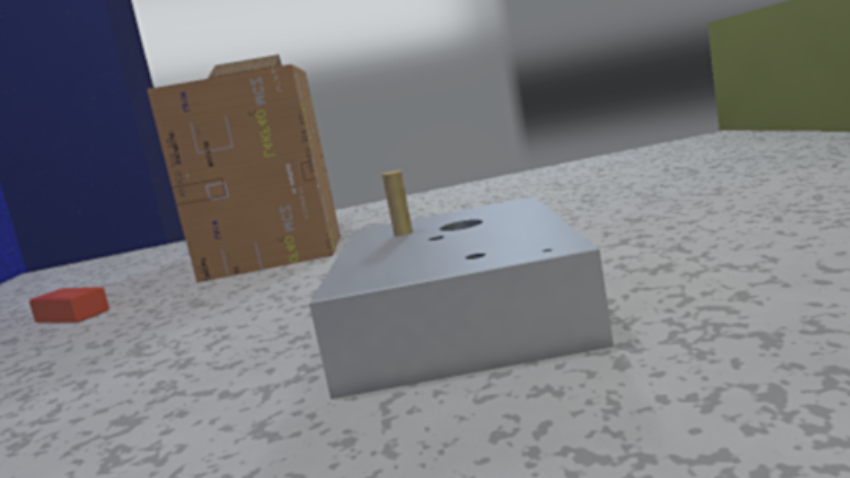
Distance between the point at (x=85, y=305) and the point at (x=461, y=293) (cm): 39
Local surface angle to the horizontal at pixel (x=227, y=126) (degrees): 90
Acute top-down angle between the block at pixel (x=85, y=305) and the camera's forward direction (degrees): 60
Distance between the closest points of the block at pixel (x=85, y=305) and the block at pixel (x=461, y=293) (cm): 25
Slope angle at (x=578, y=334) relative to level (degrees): 90
